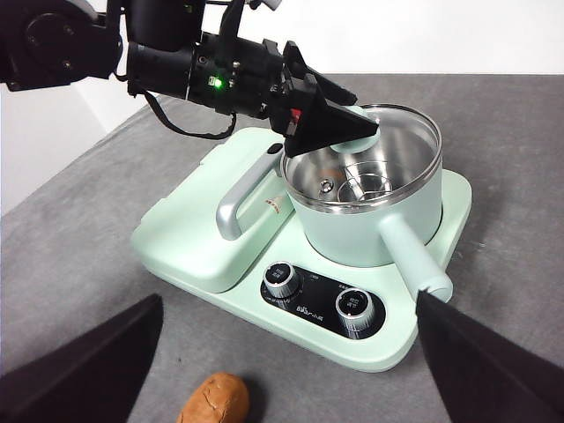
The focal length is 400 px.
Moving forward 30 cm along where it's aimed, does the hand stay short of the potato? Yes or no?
no
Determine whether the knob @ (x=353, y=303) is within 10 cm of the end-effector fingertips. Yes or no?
no
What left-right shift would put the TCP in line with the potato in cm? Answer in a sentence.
The TCP must translate sideways to align with the potato, by 6.2 cm left.
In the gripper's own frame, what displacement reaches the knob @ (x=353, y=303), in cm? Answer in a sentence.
Using the gripper's own axes, the move from the fingertips to the knob @ (x=353, y=303) is 5.8 cm right, 13.6 cm down and 19.9 cm forward.
